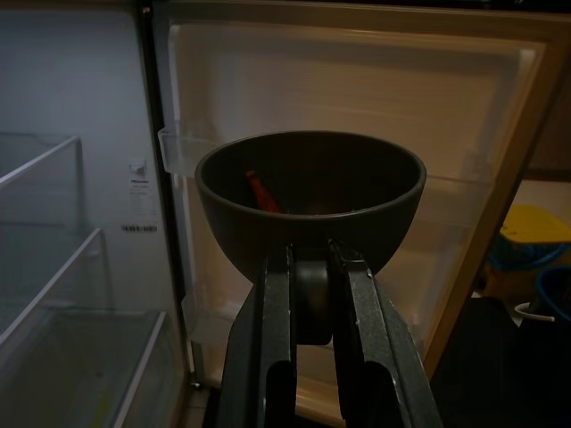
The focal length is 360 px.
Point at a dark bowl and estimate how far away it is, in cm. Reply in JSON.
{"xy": [348, 187], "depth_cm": 18.5}
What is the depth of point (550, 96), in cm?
38.8
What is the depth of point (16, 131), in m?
0.55
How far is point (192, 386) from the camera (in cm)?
85.9
